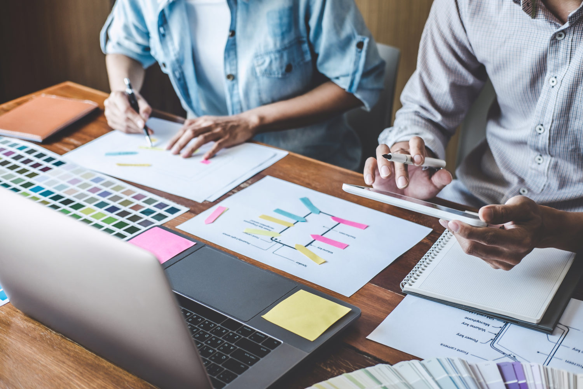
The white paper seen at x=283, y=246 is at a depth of 90.3 cm.
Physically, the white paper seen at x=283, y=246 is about 27.4 cm in length.
